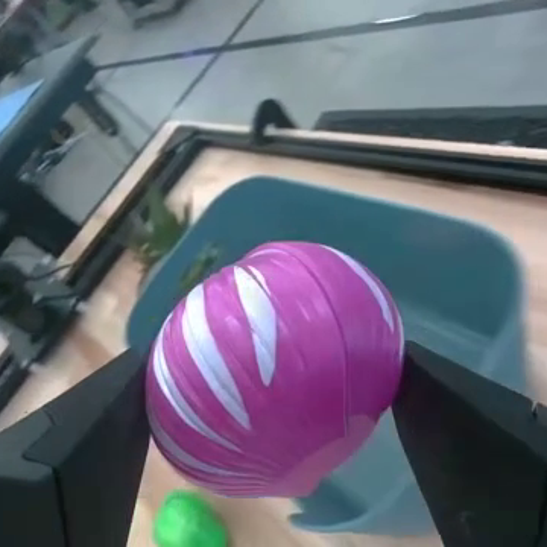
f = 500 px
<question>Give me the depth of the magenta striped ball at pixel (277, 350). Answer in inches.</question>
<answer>3.1</answer>
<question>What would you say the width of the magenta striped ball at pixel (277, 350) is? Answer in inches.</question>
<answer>2.0</answer>
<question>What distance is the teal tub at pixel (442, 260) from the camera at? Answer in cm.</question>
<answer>32.3</answer>
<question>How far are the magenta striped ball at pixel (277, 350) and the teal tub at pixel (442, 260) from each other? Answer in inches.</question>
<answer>11.0</answer>
